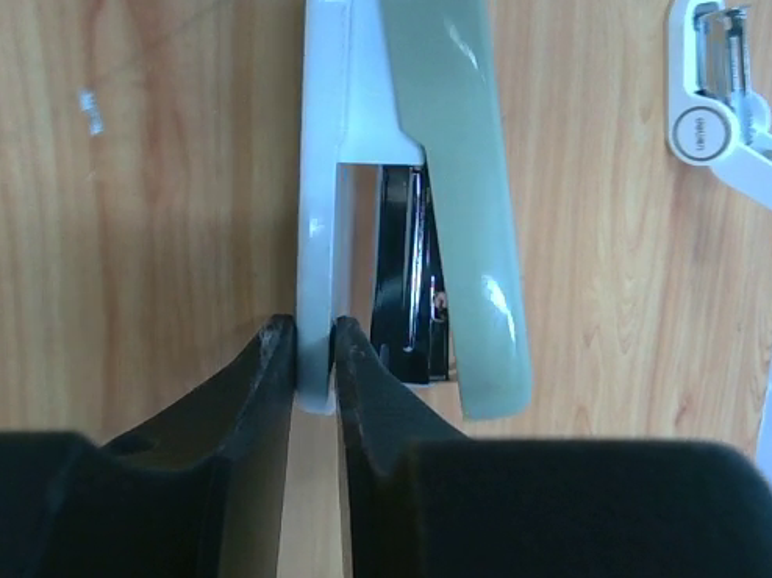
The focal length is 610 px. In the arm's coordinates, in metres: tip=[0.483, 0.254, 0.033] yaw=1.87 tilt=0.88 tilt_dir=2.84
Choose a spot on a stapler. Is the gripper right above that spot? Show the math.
Stapler: at (447, 114)
Where the gripper would land: (282, 317)
Offset right in the picture ≈ 0.019 m
Offset up in the picture ≈ 0.052 m
Picture right, in the arm's axes = (cos(yaw), sin(yaw)) = (cos(1.87), sin(1.87)) = (-0.295, 0.956)
Picture up, in the arm's axes = (-sin(yaw), cos(yaw)) = (-0.956, -0.295)
Move = offset right × picture right + offset up × picture up = 0.019 × (-0.295, 0.956) + 0.052 × (-0.956, -0.295) = (-0.055, 0.003) m
Goal = tip + move = (0.483, 0.254) + (-0.055, 0.003) = (0.428, 0.257) m
Length of the move = √((-0.055)² + 0.003²) = 0.055 m
Lined up (within 0.02 m)? 0.055 ≥ 0.02, so no
